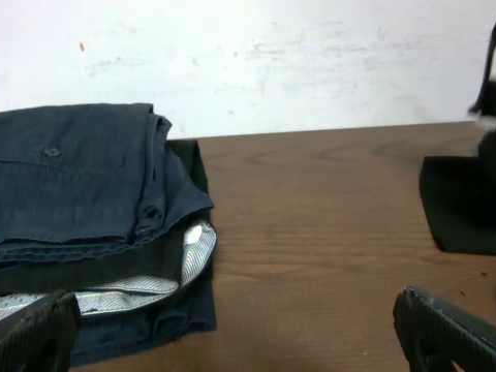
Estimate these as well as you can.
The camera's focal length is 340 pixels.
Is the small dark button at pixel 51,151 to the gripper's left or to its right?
Aligning the TCP with the small dark button at pixel 51,151 requires a shift to the left.
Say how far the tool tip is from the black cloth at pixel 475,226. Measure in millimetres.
The separation between the fingertips and the black cloth at pixel 475,226 measures 369 millimetres.
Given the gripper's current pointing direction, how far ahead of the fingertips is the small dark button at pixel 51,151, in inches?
The axial distance from the jaws to the small dark button at pixel 51,151 is 9.1 inches.
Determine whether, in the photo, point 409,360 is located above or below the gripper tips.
Point 409,360 appears below the gripper tips in the photo.
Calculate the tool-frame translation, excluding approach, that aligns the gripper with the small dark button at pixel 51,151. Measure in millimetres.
To line the gripper up with the small dark button at pixel 51,151 in its own frame, it should move 180 millimetres to the left and 39 millimetres down.
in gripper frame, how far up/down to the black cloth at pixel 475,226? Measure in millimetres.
The gripper's vertical error to the black cloth at pixel 475,226, expressed in its own frame, is 125 millimetres down.
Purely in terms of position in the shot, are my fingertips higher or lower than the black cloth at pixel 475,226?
In the shot, the fingertips appear lower than the black cloth at pixel 475,226.
